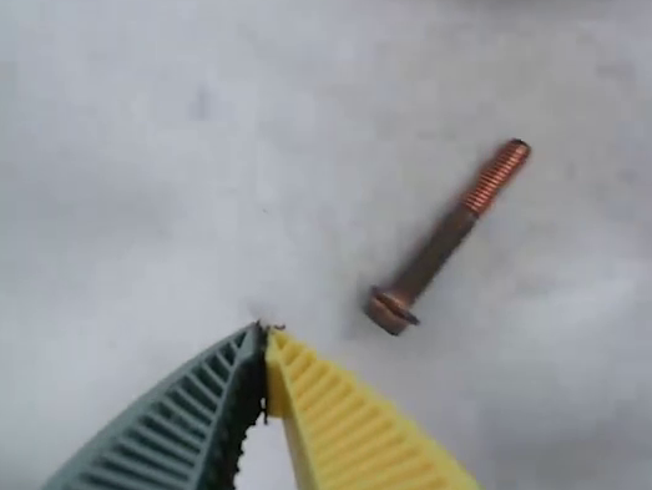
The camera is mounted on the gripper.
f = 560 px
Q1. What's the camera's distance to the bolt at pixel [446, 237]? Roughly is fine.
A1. roughly 190 millimeters

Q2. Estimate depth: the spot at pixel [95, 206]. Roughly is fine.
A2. roughly 186 millimeters

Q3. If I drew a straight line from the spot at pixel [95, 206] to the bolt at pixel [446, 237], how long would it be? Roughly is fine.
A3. roughly 118 millimeters

